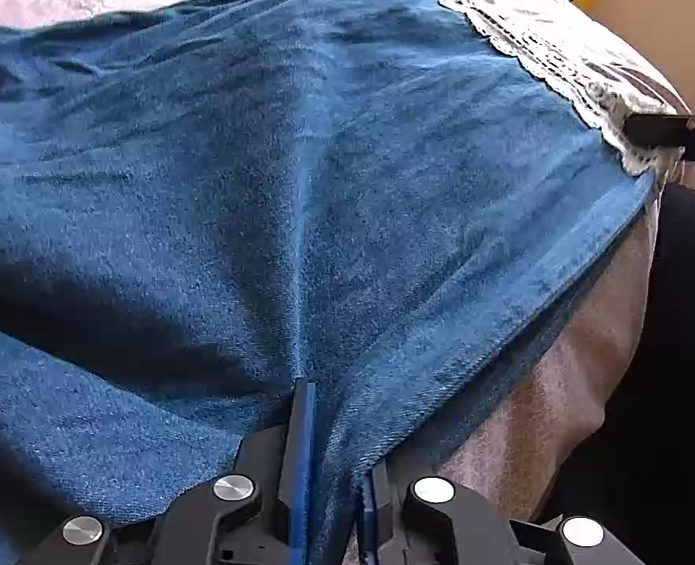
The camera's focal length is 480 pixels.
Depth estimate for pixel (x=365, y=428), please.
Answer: Pixel (x=365, y=428) sits about 9.6 centimetres away.
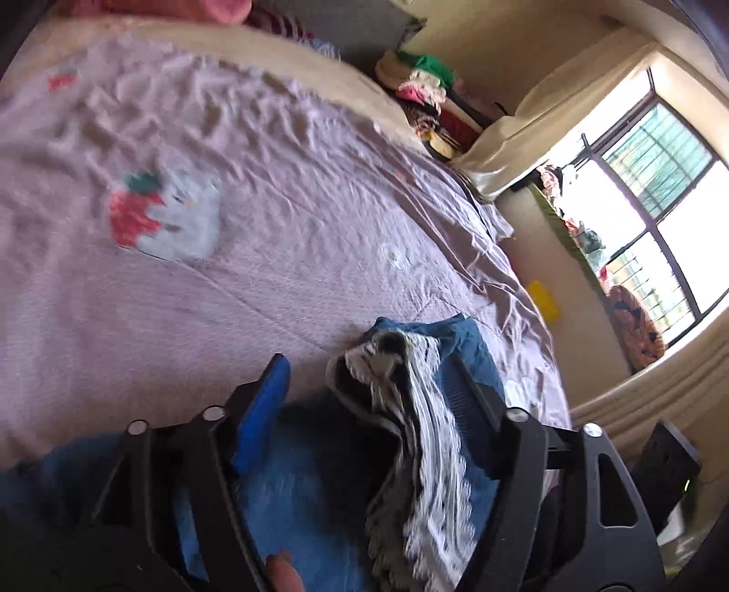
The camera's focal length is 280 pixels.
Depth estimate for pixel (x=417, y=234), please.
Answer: Pixel (x=417, y=234) sits about 36.5 centimetres away.
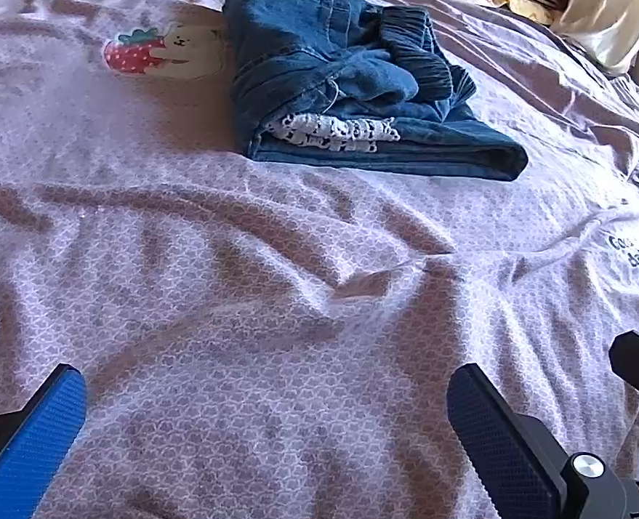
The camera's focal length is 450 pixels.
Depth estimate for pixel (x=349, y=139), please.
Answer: Pixel (x=349, y=139) sits about 22.2 centimetres away.
